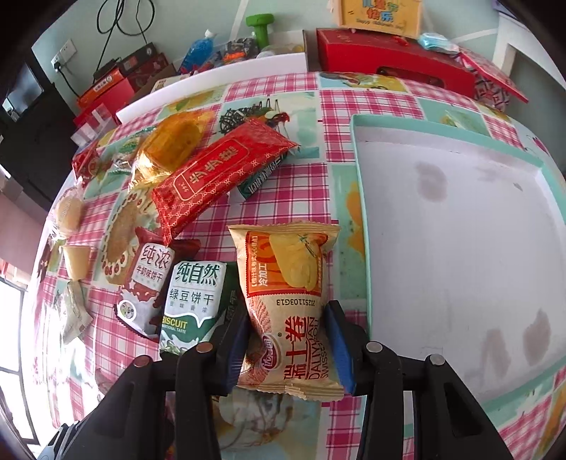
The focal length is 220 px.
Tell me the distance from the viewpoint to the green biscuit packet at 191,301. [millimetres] 119 millimetres.
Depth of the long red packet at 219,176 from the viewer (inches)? 5.6 inches.
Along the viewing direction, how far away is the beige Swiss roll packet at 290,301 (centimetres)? 10.1 centimetres.
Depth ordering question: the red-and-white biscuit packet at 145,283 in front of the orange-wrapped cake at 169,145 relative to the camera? Yep.
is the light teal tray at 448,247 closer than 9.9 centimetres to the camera Nope.
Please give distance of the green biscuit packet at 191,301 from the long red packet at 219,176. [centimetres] 8.6 centimetres.
